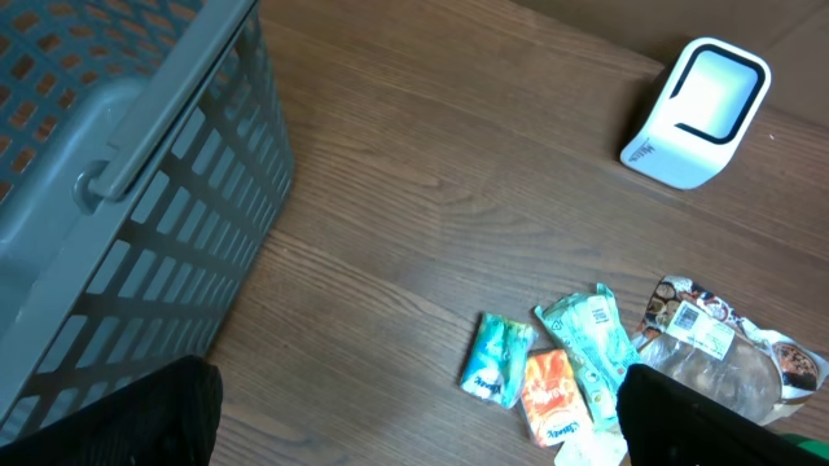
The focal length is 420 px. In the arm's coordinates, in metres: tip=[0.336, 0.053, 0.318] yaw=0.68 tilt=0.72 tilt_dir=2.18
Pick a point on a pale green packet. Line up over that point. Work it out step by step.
Pale green packet: at (579, 321)
Where the gripper would land: (391, 355)
Gap right in the image ≈ 0.179 m
Gap up in the image ≈ 0.032 m
Image right, in the arm's axes = (cos(yaw), sin(yaw)) = (cos(0.68), sin(0.68)) = (0.778, 0.629)
Image up, in the arm's axes = (-sin(yaw), cos(yaw)) = (-0.629, 0.778)
Move = gap right × image right + gap up × image up = 0.179 × (0.778, 0.629) + 0.032 × (-0.629, 0.778) = (0.119, 0.137) m
Goal = tip + move = (0.336, 0.053) + (0.119, 0.137) = (0.455, 0.190) m
Distance to move = √(0.119² + 0.137²) = 0.181 m
Lined up already (within 0.02 m)? 0.181 ≥ 0.02, so no
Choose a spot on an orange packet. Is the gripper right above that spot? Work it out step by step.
Orange packet: at (553, 405)
Where the gripper would land: (391, 355)
Gap right in the image ≈ 0.147 m
Gap up in the image ≈ -0.043 m
Image right, in the arm's axes = (cos(yaw), sin(yaw)) = (cos(0.68), sin(0.68)) = (0.778, 0.629)
Image up, in the arm's axes = (-sin(yaw), cos(yaw)) = (-0.629, 0.778)
Move = gap right × image right + gap up × image up = 0.147 × (0.778, 0.629) + (-0.043) × (-0.629, 0.778) = (0.141, 0.059) m
Goal = tip + move = (0.336, 0.053) + (0.141, 0.059) = (0.477, 0.112) m
Distance to move = √(0.141² + 0.059²) = 0.153 m
Lined up (within 0.02 m)? 0.153 ≥ 0.02, so no
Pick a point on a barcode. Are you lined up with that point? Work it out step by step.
Barcode: at (687, 317)
Where the gripper would land: (391, 355)
Gap right in the image ≈ 0.284 m
Gap up in the image ≈ 0.036 m
Image right, in the arm's axes = (cos(yaw), sin(yaw)) = (cos(0.68), sin(0.68)) = (0.778, 0.629)
Image up, in the arm's axes = (-sin(yaw), cos(yaw)) = (-0.629, 0.778)
Move = gap right × image right + gap up × image up = 0.284 × (0.778, 0.629) + 0.036 × (-0.629, 0.778) = (0.198, 0.207) m
Goal = tip + move = (0.336, 0.053) + (0.198, 0.207) = (0.534, 0.260) m
Distance to move = √(0.198² + 0.207²) = 0.286 m
Lined up (within 0.02 m)? 0.286 ≥ 0.02, so no
